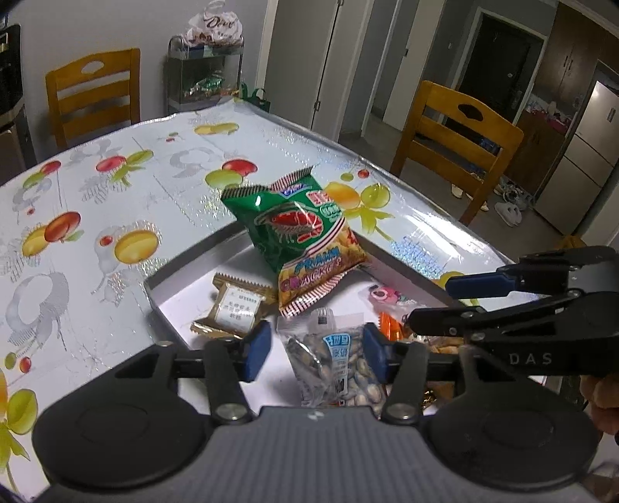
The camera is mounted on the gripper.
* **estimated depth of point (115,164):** 14.9 inches
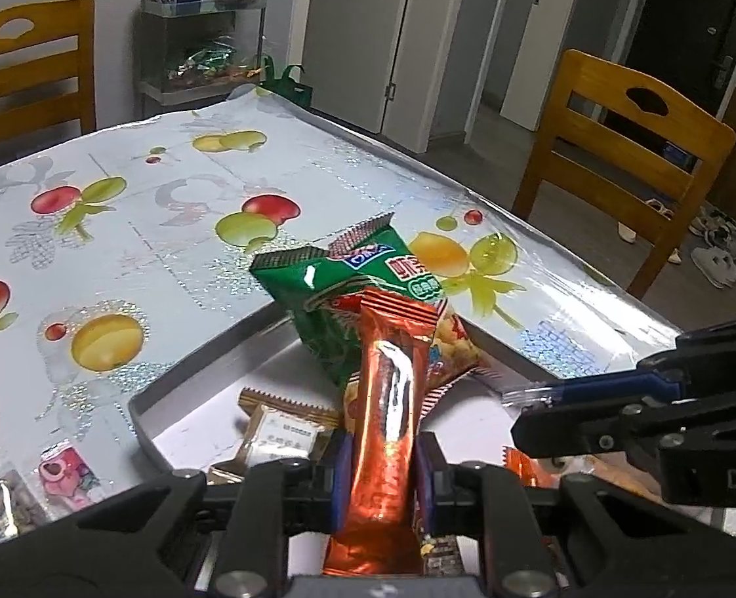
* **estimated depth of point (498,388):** 12.3 inches
